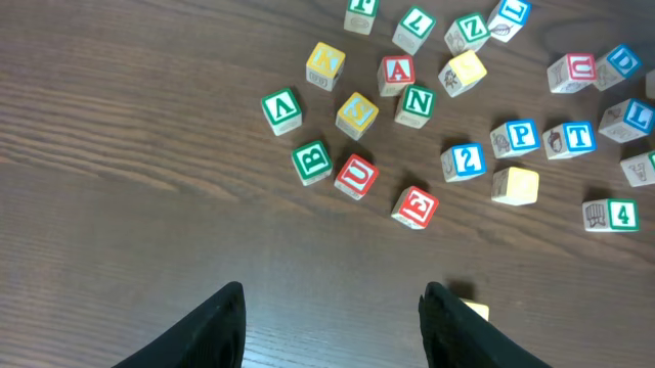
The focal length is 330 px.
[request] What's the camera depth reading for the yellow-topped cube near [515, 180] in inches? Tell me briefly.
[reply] The range from the camera to the yellow-topped cube near [515, 180] is 12.4 in.
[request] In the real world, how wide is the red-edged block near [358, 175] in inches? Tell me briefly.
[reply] Side to side, the width of the red-edged block near [358, 175] is about 1.1 in.
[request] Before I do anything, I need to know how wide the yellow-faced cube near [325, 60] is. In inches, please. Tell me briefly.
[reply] The width of the yellow-faced cube near [325, 60] is 1.4 in.
